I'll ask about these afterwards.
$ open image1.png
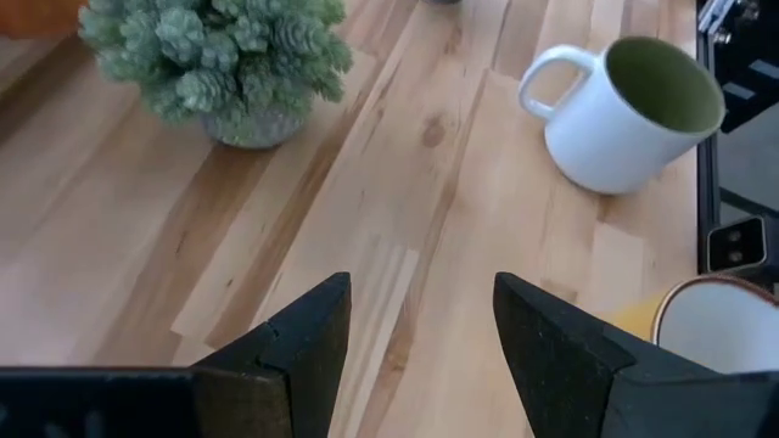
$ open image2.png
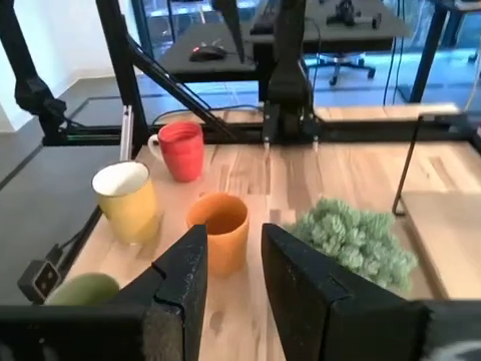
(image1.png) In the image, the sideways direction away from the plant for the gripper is right.
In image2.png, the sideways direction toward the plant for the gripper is right.
